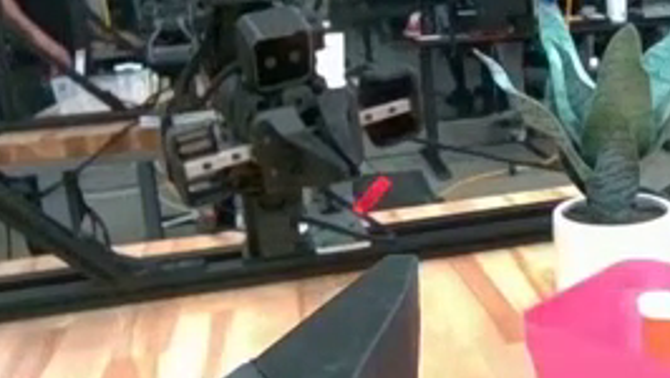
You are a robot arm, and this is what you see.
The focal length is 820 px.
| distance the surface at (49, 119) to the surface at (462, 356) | 1563 millimetres |
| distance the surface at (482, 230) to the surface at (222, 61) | 309 millimetres |
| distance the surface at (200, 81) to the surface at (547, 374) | 350 millimetres |
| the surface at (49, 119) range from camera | 1949 millimetres |
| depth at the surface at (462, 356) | 578 millimetres |
